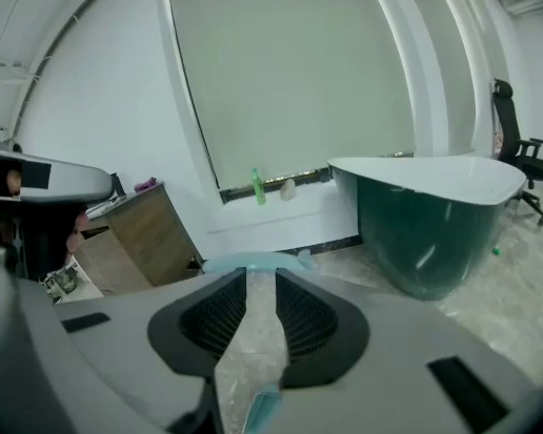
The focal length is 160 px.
Prompt: point [366, 262] or point [279, 180] nearer to camera
Response: point [366, 262]

Prompt: Which is nearest the camera out of point [147, 250] and point [280, 104]?
Response: point [147, 250]

Prompt: How far into the scene is point [318, 85], counting from the camera?
Response: about 778 millimeters

Prompt: Compute the depth of point [212, 198] in camera coordinates.
Response: about 1024 millimeters

Prompt: Checking: how far is point [293, 236] from my camera right now?
Response: about 1076 millimeters

